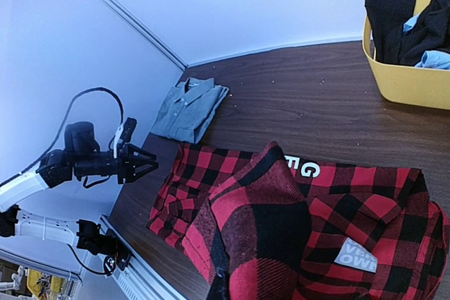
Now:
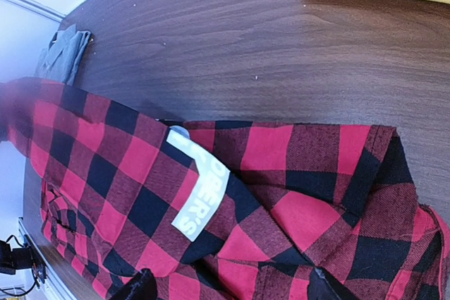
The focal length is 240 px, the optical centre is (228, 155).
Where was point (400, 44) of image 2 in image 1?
[428, 133]
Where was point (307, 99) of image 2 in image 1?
[382, 157]
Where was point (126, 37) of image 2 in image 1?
[268, 102]
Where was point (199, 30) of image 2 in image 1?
[326, 112]
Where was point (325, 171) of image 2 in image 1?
[390, 185]
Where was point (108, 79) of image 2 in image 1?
[252, 127]
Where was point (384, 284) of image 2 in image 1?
[417, 245]
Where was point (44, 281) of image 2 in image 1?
[123, 268]
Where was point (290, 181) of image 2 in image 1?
[374, 189]
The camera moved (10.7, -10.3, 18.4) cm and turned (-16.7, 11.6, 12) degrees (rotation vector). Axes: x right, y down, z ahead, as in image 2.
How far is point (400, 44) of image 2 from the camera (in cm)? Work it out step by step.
Same point in image 1: (428, 133)
Lens distortion: too large to triangulate
Estimated depth ≈ 15.1 cm
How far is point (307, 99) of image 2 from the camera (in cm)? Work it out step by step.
Same point in image 1: (382, 157)
Lens distortion: too large to triangulate
Estimated depth ≈ 18.9 cm
